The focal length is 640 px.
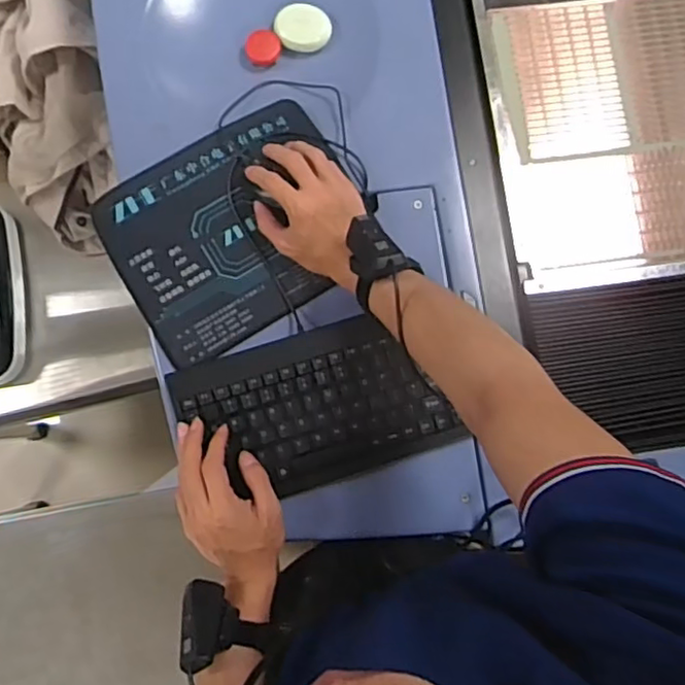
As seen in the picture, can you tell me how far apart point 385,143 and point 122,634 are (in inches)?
28.74

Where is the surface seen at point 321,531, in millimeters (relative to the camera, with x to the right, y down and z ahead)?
(-21, 188, 639)

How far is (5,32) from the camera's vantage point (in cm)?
86.0

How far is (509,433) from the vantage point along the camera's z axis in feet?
1.328

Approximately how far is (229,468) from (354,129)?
0.372 metres

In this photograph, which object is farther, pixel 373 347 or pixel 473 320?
pixel 373 347

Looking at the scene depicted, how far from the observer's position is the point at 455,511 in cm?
64.2

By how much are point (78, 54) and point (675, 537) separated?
0.881 meters

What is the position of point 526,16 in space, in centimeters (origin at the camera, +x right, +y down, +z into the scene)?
(20.2, -35.7, 71.0)

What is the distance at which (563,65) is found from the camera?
70.7 cm

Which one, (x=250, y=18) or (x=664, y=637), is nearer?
(x=664, y=637)

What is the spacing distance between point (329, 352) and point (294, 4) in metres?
0.393

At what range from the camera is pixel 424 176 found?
2.261ft

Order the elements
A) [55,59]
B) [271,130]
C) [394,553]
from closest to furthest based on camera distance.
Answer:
[394,553] → [271,130] → [55,59]

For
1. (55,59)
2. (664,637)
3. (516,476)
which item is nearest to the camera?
(664,637)

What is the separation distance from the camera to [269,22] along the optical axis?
2.378 feet

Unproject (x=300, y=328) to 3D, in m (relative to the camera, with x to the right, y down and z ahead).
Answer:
(-0.043, -0.014, 0.648)

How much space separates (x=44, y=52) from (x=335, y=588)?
2.506 ft

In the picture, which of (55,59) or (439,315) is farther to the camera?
(55,59)

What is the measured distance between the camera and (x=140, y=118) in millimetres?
680

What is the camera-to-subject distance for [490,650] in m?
0.329

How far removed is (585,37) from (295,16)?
319 mm

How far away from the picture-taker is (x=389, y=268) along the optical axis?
547 mm
